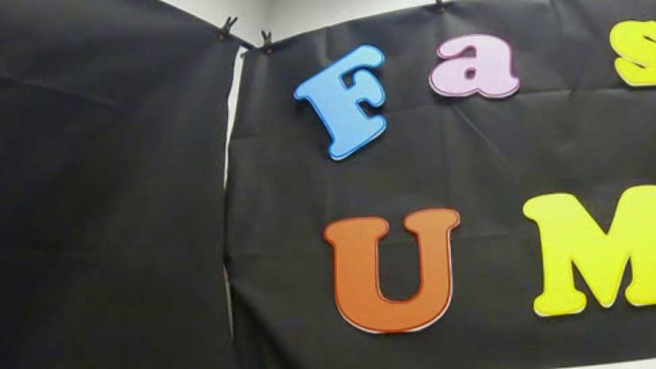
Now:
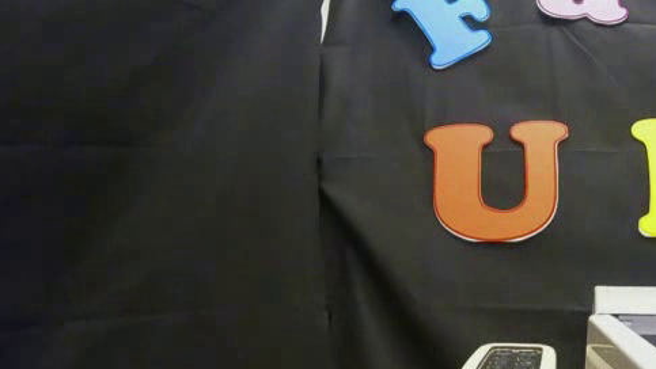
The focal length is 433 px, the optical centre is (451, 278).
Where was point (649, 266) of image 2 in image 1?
[548, 344]
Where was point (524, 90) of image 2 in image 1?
[418, 176]
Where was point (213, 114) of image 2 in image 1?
[127, 216]
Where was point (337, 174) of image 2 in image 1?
[246, 270]
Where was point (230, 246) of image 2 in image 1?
[149, 341]
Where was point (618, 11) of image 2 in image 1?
[510, 82]
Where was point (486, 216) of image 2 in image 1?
[385, 307]
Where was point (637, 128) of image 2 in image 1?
[529, 206]
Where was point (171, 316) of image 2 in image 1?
out of view
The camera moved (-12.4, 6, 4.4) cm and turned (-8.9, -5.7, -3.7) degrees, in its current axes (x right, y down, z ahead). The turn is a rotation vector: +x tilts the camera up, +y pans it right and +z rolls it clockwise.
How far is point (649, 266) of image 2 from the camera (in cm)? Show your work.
Match in image 1: (548, 344)
Lens distortion: too large to triangulate
Estimated depth ≈ 81.0 cm
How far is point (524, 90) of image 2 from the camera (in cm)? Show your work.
Match in image 1: (418, 176)
Lens distortion: too large to triangulate
Estimated depth ≈ 86.6 cm
